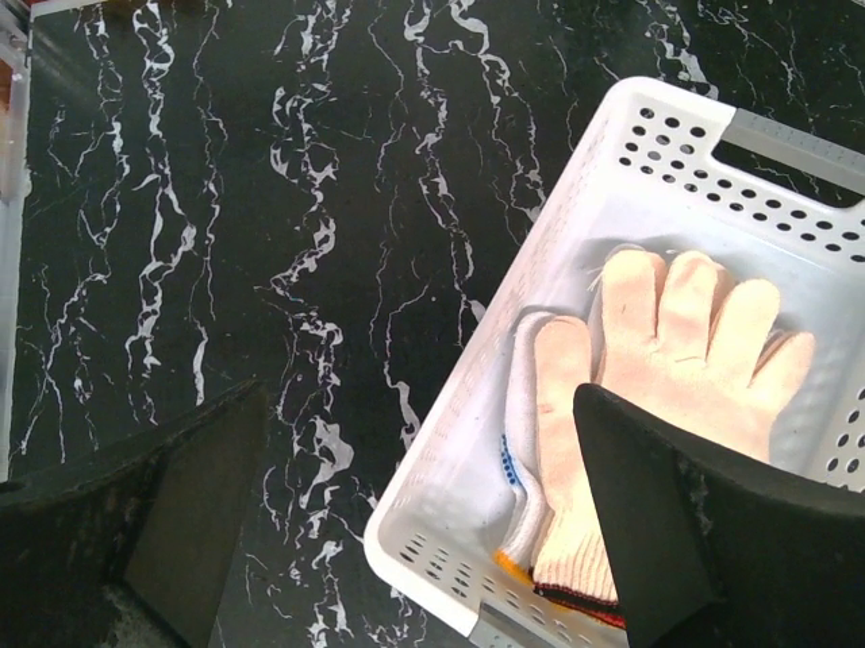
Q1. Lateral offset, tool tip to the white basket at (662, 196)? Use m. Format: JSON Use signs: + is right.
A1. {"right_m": 0.160}

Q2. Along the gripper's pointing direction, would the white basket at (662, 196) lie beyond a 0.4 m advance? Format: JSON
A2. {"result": false}

